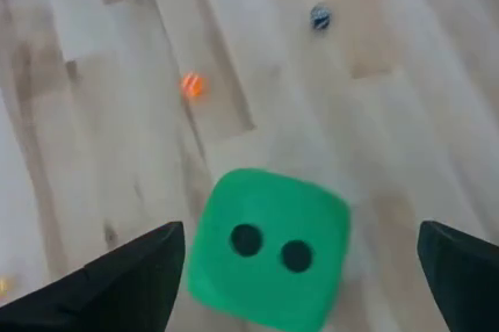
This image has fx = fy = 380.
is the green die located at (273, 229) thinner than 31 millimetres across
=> no
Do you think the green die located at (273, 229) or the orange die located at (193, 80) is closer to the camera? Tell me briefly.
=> the green die
